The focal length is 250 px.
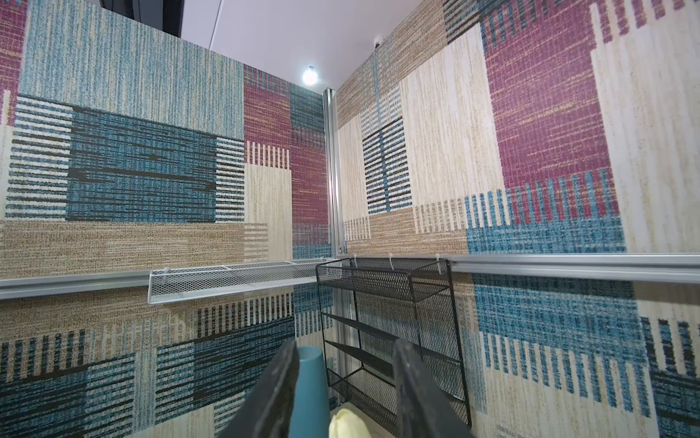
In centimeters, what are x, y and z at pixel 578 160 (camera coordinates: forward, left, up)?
(36.7, -34.8, 7.9)

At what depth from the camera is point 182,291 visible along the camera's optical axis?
511 millimetres

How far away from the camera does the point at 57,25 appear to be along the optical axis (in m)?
0.488

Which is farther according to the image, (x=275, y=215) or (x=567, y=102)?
(x=275, y=215)

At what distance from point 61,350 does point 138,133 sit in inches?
16.48

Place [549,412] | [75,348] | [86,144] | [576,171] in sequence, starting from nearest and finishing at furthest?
[576,171]
[549,412]
[75,348]
[86,144]

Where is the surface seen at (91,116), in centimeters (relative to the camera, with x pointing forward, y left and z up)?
(50.4, 52.2, 19.1)

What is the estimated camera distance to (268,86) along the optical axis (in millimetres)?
751

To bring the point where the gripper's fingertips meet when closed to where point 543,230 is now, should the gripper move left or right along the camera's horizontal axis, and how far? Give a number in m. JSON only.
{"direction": "right", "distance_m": 0.324}

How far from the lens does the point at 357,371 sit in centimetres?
71.1

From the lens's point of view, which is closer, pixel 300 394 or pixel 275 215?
pixel 300 394

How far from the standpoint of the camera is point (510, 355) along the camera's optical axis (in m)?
0.445

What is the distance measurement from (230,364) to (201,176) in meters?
0.442

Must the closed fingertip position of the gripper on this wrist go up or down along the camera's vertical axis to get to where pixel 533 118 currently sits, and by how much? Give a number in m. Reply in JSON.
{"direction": "up", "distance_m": 0.202}

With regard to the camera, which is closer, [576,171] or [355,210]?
[576,171]

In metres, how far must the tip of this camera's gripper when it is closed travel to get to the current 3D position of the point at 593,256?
0.396

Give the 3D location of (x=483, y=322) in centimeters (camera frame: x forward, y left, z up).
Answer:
(48.2, -27.1, -19.2)

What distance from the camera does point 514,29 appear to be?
0.422 m

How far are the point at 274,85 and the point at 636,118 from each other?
0.791m

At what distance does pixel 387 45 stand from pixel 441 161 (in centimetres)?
34.4

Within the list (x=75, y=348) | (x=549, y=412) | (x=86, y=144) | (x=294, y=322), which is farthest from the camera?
(x=294, y=322)

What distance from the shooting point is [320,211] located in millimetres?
822

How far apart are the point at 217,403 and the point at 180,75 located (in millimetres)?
749

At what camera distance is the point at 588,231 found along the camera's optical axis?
1.189ft

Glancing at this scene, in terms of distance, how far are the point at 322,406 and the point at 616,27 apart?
2.420ft

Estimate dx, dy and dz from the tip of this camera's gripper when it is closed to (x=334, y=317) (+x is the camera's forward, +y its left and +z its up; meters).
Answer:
(0.554, 0.031, -0.195)

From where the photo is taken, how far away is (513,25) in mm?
423
